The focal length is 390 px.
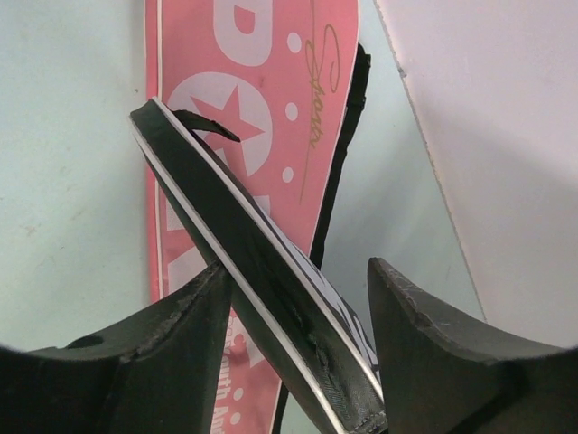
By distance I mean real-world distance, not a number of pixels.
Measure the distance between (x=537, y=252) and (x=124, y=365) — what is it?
79.0 cm

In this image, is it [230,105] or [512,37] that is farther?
[512,37]

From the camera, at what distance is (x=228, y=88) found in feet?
1.101

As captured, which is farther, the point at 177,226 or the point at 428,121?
the point at 428,121

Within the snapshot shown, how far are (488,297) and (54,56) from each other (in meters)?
0.915

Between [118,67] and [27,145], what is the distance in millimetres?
86

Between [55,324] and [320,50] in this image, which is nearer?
[55,324]

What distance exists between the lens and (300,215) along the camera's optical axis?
0.420m

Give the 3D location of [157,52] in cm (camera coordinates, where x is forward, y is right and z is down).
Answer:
(29.9, -10.0, -12.5)

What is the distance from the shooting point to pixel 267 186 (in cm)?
37.8

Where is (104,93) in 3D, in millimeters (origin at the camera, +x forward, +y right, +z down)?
(295, -137, -92)

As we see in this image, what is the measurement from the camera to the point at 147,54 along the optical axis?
1.005 ft

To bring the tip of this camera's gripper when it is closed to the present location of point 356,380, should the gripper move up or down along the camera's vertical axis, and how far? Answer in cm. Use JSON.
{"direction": "down", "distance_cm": 4.7}

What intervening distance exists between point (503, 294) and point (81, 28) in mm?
886

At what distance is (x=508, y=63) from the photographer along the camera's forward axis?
0.478m

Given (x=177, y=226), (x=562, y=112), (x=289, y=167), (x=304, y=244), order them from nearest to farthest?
(x=177, y=226) → (x=289, y=167) → (x=304, y=244) → (x=562, y=112)

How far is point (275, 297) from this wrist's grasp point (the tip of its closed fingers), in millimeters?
17

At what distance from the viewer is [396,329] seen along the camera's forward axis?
0.104 meters

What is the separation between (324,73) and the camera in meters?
0.411

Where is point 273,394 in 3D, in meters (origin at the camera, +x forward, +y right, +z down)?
(0.416, -0.016, 0.191)

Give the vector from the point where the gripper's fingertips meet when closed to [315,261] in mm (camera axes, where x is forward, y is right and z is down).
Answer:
(323, 29, 36)

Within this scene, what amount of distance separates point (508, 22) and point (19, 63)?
49.1 centimetres

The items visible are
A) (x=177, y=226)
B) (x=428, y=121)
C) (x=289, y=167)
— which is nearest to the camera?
(x=177, y=226)

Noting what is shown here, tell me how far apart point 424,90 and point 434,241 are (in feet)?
0.880

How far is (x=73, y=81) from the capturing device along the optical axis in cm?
28.0

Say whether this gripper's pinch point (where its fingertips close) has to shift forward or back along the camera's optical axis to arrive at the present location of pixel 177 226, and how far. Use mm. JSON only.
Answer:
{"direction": "forward", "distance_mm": 178}

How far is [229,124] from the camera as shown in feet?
1.110
